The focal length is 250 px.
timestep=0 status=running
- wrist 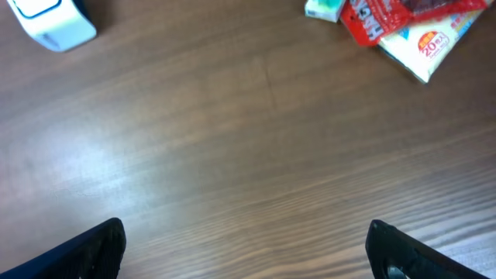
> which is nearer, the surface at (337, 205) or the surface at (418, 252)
The surface at (418, 252)
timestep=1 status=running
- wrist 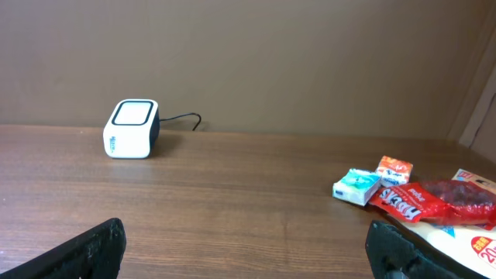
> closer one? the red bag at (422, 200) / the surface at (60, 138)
The red bag at (422, 200)
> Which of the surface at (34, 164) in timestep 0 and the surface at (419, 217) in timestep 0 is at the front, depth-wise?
The surface at (419, 217) in timestep 0
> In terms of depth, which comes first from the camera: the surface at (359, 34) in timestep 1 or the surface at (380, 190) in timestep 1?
The surface at (380, 190) in timestep 1
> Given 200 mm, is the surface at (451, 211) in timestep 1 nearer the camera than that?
No
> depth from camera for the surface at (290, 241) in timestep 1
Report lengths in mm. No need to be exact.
329 mm
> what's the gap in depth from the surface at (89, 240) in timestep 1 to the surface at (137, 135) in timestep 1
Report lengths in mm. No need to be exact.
412 mm
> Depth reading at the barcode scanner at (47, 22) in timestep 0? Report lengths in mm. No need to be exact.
389 mm
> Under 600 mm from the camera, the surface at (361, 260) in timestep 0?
Yes
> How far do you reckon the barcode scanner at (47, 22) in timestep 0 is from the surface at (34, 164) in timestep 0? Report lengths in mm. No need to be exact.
238 mm
